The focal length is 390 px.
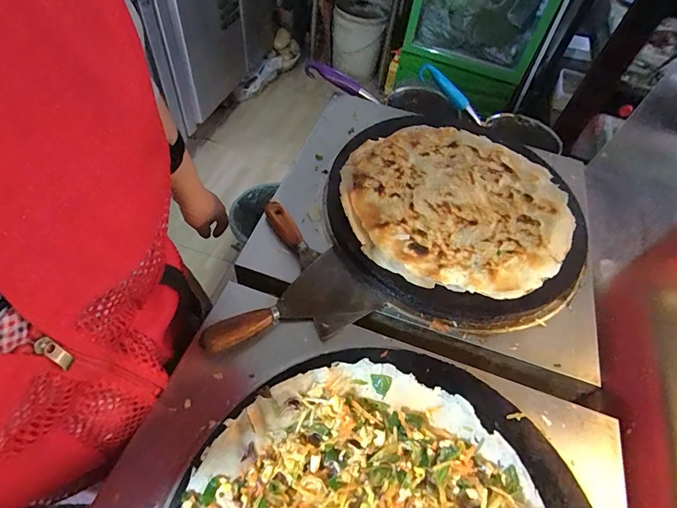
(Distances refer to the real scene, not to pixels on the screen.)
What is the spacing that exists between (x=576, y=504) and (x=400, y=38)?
6.601 feet

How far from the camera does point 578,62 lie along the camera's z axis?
5.186ft

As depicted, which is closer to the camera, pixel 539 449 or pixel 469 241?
pixel 539 449

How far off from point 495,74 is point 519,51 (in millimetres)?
142

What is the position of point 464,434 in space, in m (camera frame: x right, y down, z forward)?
(0.124, 0.178, 0.386)

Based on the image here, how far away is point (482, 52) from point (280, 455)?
1.947 metres

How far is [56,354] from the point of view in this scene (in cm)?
21.8

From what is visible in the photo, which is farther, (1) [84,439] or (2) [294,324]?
(2) [294,324]

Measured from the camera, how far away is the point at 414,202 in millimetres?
564

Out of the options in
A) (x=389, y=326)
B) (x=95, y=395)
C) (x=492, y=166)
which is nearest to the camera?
(x=95, y=395)

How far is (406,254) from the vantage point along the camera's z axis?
51.2 cm

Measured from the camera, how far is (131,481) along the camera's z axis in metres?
0.378

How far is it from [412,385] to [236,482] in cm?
18.9

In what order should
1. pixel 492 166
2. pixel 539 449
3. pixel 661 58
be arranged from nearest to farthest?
pixel 539 449 → pixel 492 166 → pixel 661 58

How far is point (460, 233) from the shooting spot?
545mm

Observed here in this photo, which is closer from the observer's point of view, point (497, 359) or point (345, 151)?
point (497, 359)

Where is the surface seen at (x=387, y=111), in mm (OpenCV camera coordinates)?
(93, -270, 741)

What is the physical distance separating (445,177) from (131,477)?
1.776 feet

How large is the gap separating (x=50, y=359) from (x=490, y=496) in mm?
359

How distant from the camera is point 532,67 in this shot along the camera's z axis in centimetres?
170.2

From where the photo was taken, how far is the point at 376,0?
6.310 feet

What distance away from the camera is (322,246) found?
1.817 feet

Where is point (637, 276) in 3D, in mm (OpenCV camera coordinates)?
(482, 37, 632)
